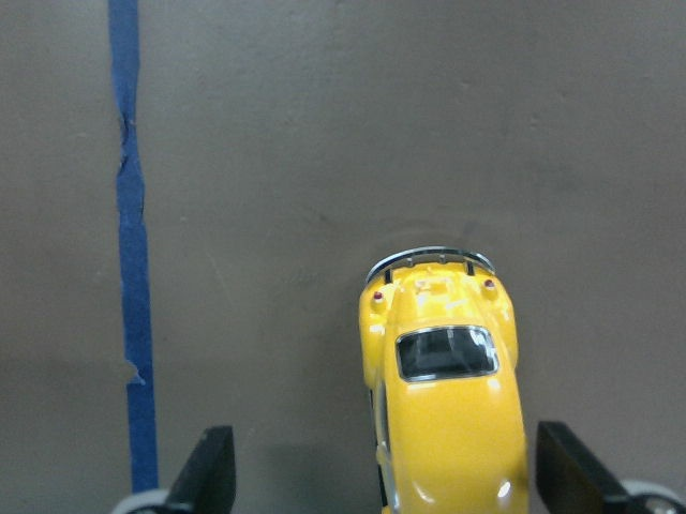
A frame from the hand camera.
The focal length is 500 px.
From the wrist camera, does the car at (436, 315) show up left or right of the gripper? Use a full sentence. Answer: To reach the car at (436, 315), the hand has to go right.
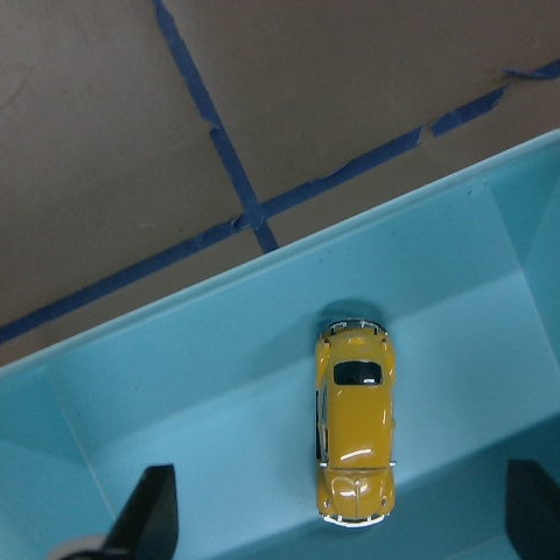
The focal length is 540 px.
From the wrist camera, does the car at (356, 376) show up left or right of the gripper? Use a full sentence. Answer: To reach the car at (356, 376), the hand has to go right.
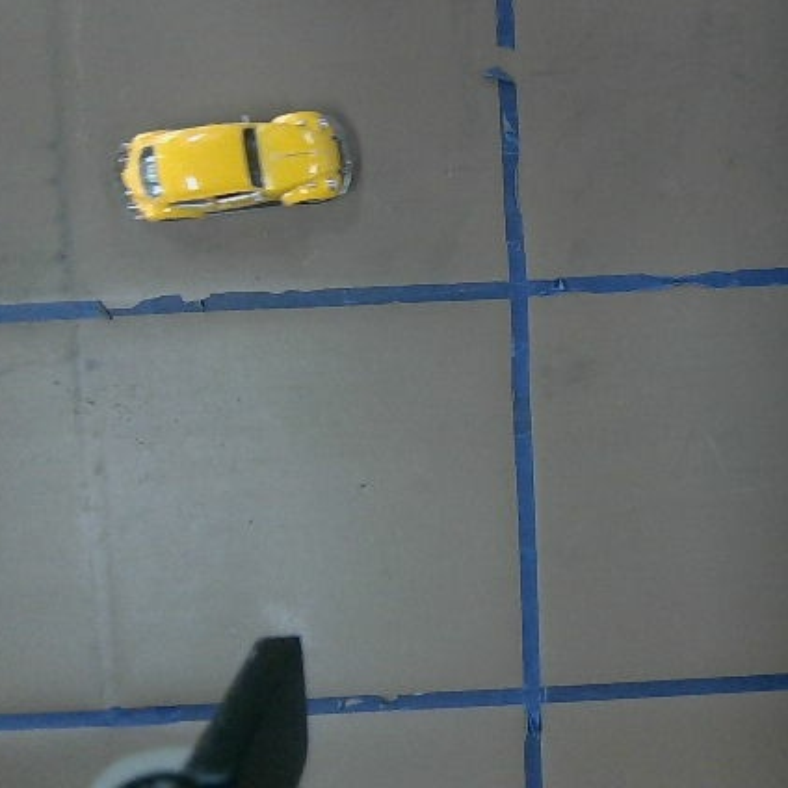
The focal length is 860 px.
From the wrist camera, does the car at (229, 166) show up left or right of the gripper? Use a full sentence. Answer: To reach the car at (229, 166), the hand has to go left.
